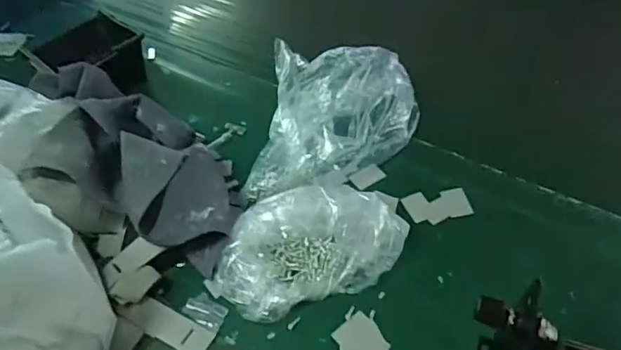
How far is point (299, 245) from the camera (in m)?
0.44
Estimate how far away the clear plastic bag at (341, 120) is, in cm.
55.2
